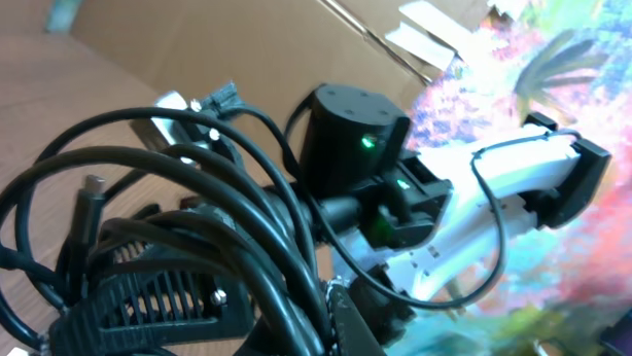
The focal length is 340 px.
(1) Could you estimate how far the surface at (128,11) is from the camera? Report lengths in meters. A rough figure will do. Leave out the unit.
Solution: 0.81
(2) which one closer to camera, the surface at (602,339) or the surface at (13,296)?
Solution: surface at (13,296)
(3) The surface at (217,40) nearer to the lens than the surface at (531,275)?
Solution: yes
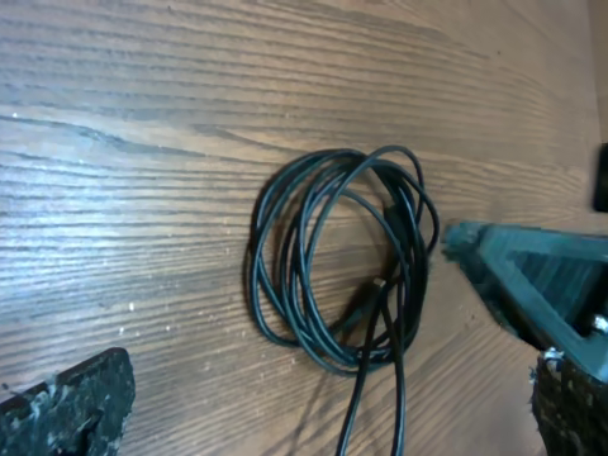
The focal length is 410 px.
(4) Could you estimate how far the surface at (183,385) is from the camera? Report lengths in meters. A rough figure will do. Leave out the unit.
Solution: 0.20
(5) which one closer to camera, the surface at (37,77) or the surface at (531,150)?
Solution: surface at (37,77)
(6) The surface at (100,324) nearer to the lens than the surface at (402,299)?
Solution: yes
